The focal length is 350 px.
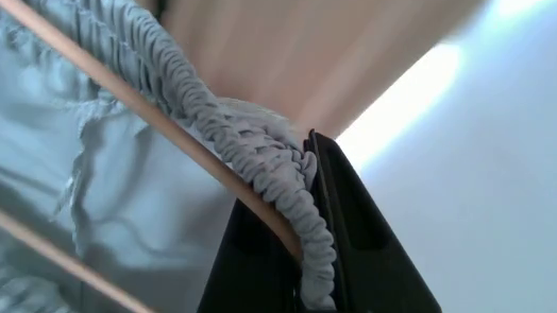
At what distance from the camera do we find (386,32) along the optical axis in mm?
930

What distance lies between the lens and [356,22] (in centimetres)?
89.9

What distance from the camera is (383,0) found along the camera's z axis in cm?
84.5

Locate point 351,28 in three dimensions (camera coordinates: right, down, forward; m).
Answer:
(0.192, -0.339, 0.916)

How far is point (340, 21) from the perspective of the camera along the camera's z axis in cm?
89.7

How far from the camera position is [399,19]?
2.941 feet

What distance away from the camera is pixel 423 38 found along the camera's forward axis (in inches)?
37.02

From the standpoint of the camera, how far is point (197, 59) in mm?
975

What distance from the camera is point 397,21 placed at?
90.0 centimetres

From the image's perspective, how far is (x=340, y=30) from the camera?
3.013 feet
